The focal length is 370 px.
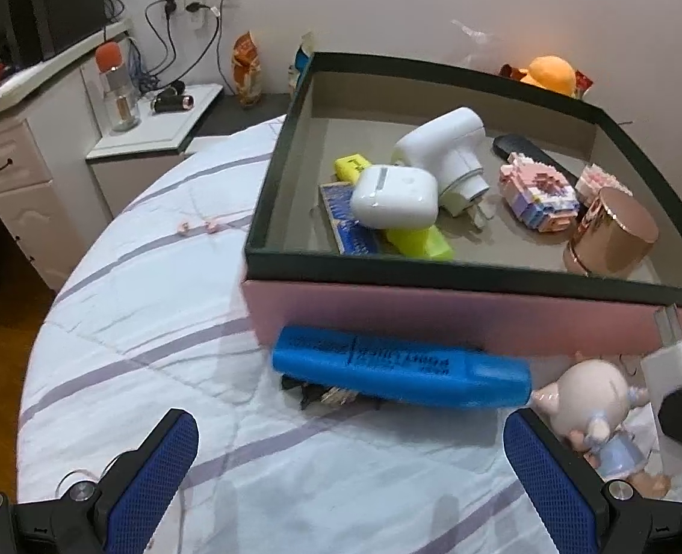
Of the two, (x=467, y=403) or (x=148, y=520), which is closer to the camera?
(x=148, y=520)

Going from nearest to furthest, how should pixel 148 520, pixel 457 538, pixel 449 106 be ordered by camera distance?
pixel 148 520
pixel 457 538
pixel 449 106

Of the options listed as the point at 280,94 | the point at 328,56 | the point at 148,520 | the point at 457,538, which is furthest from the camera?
the point at 280,94

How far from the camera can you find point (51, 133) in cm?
63.7

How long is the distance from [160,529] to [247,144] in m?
0.26

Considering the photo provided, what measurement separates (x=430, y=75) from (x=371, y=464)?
29.3 centimetres

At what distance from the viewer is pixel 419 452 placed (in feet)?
0.45

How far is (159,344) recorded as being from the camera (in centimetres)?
15.9

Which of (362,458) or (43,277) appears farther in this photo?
(43,277)

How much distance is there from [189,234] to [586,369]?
8.60 inches

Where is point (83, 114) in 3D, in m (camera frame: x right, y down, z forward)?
(-0.684, -0.449, 0.748)

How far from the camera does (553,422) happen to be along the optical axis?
0.451 ft

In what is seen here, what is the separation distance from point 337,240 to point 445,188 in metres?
0.07

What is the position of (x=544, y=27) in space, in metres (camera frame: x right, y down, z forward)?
(0.599, -0.768, 0.804)

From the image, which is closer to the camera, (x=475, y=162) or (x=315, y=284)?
(x=315, y=284)

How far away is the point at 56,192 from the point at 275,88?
70.9cm

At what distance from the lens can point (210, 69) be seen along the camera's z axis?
98.9 centimetres

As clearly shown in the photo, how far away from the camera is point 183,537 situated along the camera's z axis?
10.6cm

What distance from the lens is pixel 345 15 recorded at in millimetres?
866

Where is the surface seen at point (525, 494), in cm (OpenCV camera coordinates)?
(7.9, 9.1, 12.3)

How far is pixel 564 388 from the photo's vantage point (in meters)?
0.14

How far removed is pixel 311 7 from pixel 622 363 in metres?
1.09

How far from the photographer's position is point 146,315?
16.8 centimetres
